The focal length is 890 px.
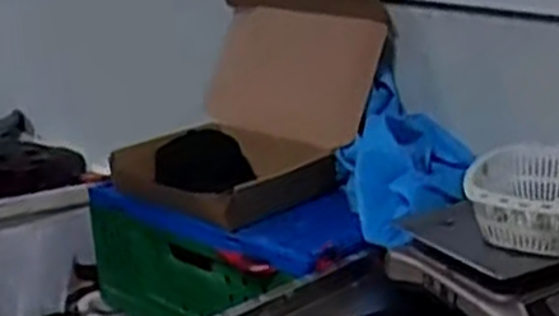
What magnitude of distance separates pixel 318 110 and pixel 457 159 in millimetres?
349

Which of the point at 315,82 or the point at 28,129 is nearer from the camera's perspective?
the point at 315,82

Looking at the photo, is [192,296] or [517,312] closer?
[517,312]

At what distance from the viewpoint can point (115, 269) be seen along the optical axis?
1.640m

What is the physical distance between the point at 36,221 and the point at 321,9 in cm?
84.8

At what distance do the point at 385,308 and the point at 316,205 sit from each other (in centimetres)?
24.4

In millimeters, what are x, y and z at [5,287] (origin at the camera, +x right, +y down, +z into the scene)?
(-602, 285, 1986)

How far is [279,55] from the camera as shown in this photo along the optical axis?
67.59 inches

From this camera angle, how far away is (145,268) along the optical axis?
1.569 m

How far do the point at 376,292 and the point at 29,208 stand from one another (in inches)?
39.59

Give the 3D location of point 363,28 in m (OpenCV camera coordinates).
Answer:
(0.146, -0.225, 1.552)

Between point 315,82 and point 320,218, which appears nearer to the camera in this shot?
point 320,218

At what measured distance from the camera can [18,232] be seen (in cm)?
199.6

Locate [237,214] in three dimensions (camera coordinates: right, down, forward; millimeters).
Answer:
(-66, 89, 1401)

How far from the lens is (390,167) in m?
1.370

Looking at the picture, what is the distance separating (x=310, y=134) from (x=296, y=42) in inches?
7.01

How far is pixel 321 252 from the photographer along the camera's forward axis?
1.283 metres

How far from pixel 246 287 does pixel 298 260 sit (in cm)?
11.7

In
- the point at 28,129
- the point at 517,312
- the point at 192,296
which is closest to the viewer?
the point at 517,312

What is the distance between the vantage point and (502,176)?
145.7 centimetres

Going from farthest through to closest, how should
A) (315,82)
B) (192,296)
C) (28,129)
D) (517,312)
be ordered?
1. (28,129)
2. (315,82)
3. (192,296)
4. (517,312)

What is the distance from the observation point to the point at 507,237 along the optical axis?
1.161m

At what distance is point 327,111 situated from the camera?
5.484 feet
